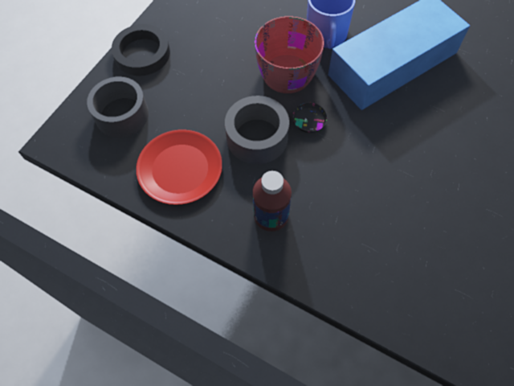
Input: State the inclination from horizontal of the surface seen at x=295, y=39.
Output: 80°
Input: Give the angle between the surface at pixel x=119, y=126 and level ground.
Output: 90°
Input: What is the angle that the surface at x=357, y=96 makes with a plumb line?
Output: 0°
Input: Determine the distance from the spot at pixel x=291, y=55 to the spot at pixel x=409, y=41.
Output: 8.4 inches
